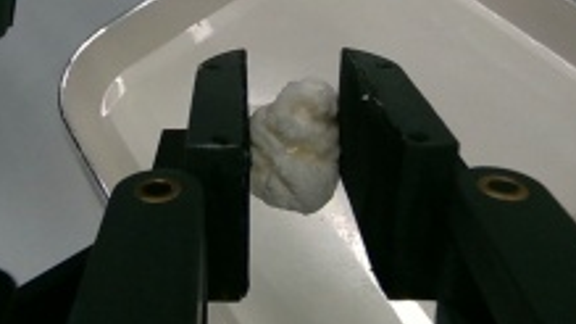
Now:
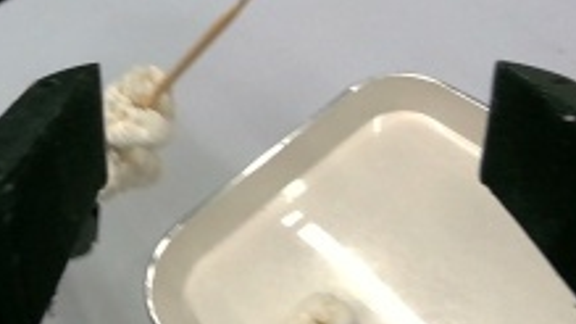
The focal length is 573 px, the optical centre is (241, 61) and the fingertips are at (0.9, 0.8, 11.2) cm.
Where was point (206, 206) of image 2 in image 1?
[133, 12]
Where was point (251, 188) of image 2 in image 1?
[181, 3]
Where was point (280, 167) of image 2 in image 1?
out of view
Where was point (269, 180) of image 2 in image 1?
out of view
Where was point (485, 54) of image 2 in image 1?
out of view
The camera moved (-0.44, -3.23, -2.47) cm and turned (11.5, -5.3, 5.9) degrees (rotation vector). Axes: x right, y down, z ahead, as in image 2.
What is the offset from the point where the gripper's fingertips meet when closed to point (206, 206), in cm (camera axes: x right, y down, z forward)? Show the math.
Same point in image 1: (133, 12)
Lens distortion: small
With the camera's turn undone = (133, 12) rotated by (-11.5, 5.3, -5.9) degrees = (188, 136)
Parallax in y = 136 - 206 = -70 px
Pixels from centre = 136 - 61 = 75 px
Depth = (focal length × move down - pixels from centre × move ahead) / parallax = (573 × (-3.23) - 75 × (-2.47)) / (-70) = (-1850.79 - (-185.25)) / (-70) = -1665.54 / (-70) = 23.8 cm
Right of the camera = (x - centre x) × depth / focal length = (206 - 241) × 23.8 / 573 = -1.5 cm
Down from the camera = (y - centre y) × depth / focal length = (206 - 61) × 23.8 / 573 = 6.0 cm
From the fingertips = (right, down, depth) - fingertips = (-1.5, 6.0, 23.8) - (0.9, 0.8, 11.2) = (-2.4, 5.2, 12.6) cm
Between the fingers? no
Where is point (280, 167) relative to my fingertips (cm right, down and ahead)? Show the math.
Same point in image 1: out of view, so can't triangulate
Depth ≈ 24.9 cm
Right of the camera = (x - centre x) × depth / focal length = (280 - 241) × 24.9 / 573 = 1.7 cm
Down from the camera = (y - centre y) × depth / focal length = (167 - 61) × 24.9 / 573 = 4.6 cm
From the fingertips = (right, down, depth) - fingertips = (1.7, 4.6, 24.9) - (0.9, 0.8, 11.2) = (0.8, 3.8, 13.7) cm
Between the fingers? no
